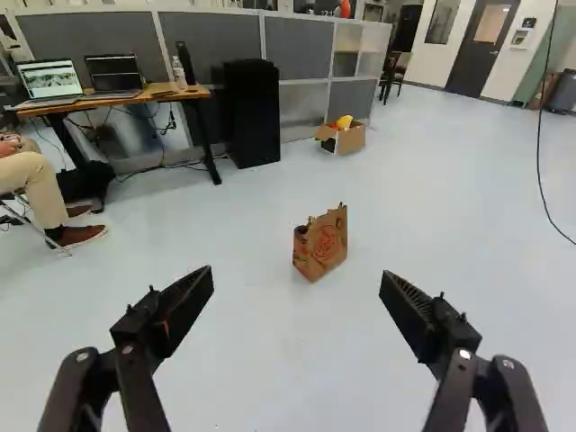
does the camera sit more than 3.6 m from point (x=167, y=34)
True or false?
false
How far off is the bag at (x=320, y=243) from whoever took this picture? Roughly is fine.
1.1 m
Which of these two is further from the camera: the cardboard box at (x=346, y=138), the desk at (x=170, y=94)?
the cardboard box
